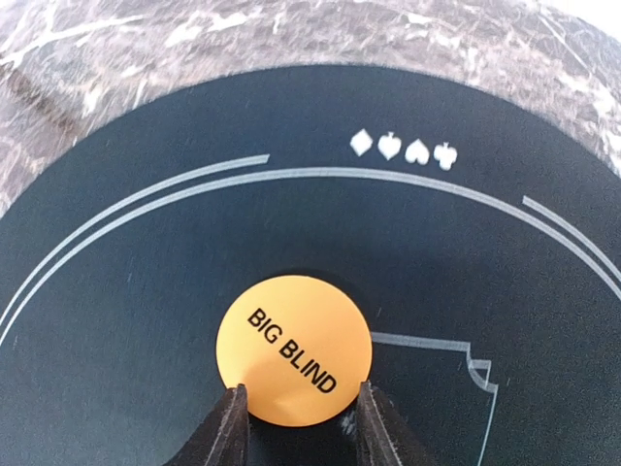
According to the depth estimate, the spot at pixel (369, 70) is 5.1 in from the camera.
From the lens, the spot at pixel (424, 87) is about 4.9 in away.
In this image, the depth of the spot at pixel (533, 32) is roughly 5.3 in.
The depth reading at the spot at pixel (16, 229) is 4.9 in.
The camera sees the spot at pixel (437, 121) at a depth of 4.7 in.
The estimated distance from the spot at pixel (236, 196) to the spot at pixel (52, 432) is 5.2 in.
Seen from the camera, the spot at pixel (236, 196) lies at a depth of 4.6 in.
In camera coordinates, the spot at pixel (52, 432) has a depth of 3.8 in.
